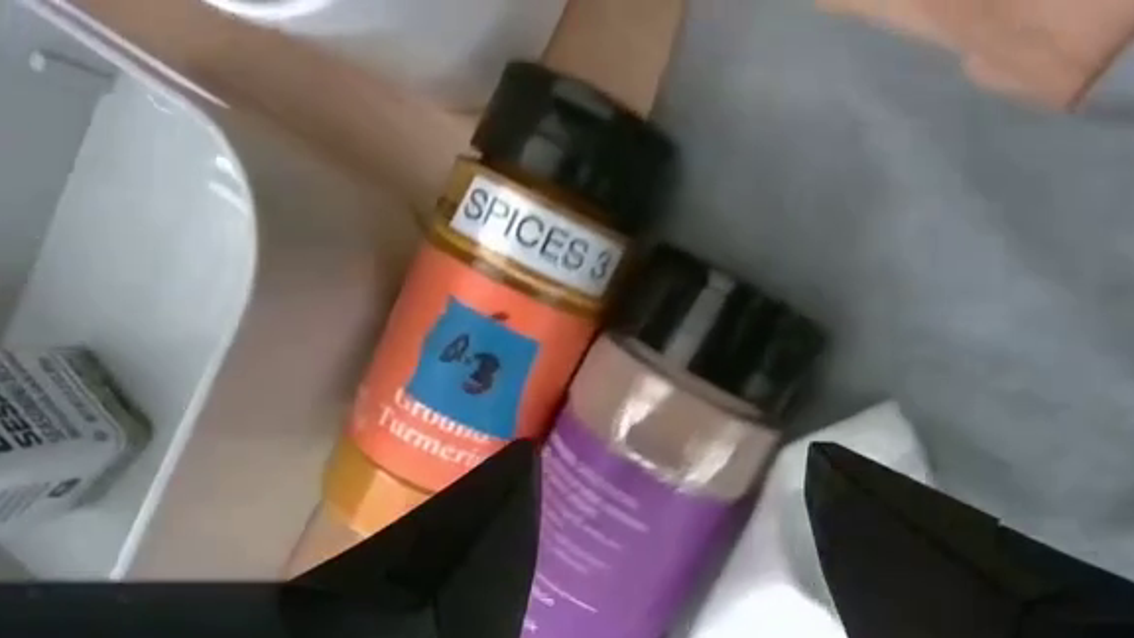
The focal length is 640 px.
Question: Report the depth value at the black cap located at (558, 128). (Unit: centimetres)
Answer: Roughly 13.1 cm

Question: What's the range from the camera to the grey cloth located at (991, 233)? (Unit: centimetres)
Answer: Roughly 13.5 cm

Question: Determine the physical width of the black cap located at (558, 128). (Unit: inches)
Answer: Roughly 0.8 in

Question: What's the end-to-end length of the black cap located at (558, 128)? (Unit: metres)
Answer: Roughly 0.042 m

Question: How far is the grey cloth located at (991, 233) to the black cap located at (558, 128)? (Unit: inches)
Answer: Roughly 3.7 in

